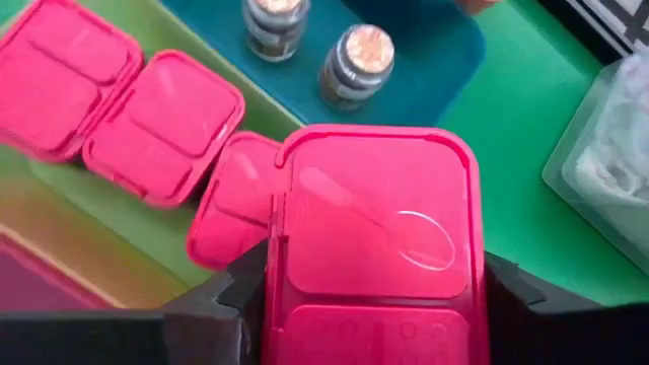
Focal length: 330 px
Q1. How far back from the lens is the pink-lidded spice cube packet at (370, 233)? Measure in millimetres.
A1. 71 millimetres.

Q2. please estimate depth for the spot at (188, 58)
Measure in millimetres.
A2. 147 millimetres.

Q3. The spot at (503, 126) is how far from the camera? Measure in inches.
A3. 11.5 inches.

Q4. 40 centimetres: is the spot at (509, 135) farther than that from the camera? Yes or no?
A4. No.

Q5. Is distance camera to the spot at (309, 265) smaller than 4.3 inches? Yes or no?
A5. Yes.

